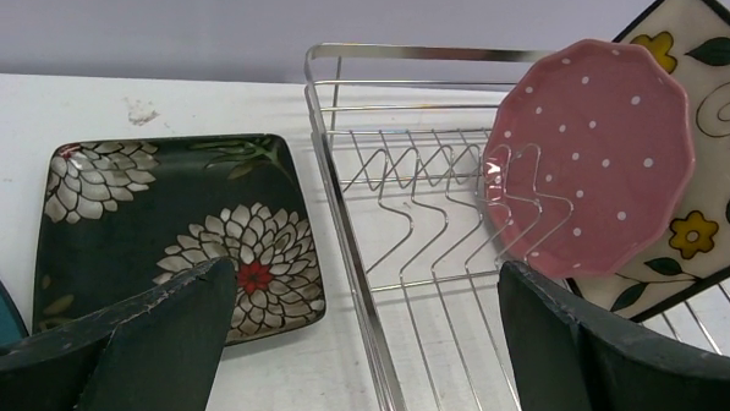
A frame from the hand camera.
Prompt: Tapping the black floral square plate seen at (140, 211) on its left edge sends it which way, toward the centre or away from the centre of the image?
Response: Toward the centre.

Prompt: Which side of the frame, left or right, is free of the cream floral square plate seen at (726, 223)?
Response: Left.

